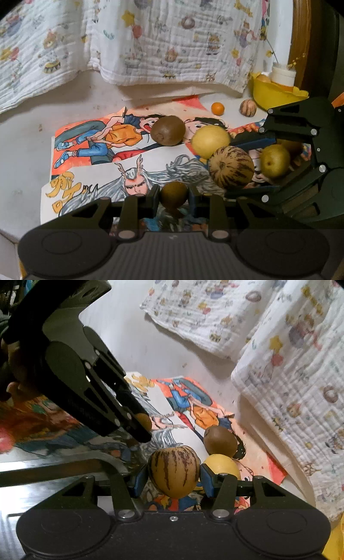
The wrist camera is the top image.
Is the brown kiwi near (x=168, y=133)'s width under 2.8 cm?
no
Estimate how far from the lens the brown kiwi near (x=168, y=133) is. Use cm. A rough figure will do.
26
What's the distance to the yellow lemon-like fruit near (x=210, y=141) from the camera position? Use cm. A rough figure will do.
23
What's the range from the camera to the small olive-brown fruit near (x=174, y=194)? Use cm. A rough figure will do.
14
The white cup near (x=283, y=75) and the comic posters near (x=96, y=155): distance? Use cm. A rough figure will do.
52
